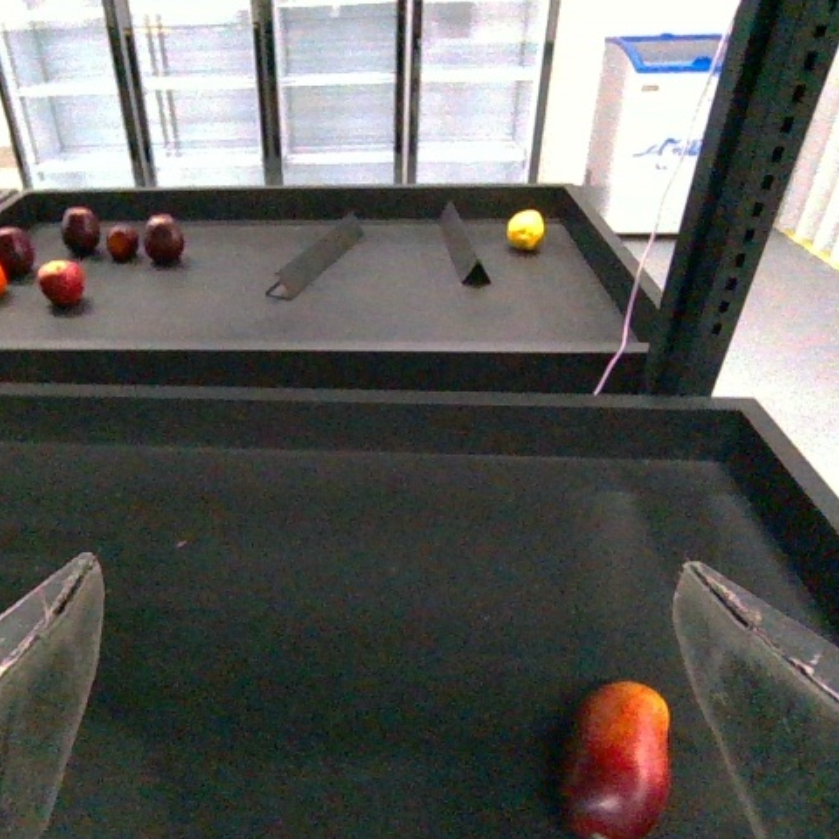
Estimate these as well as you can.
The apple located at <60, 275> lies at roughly 114.4 centimetres from the camera.
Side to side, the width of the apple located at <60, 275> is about 7.3 centimetres.
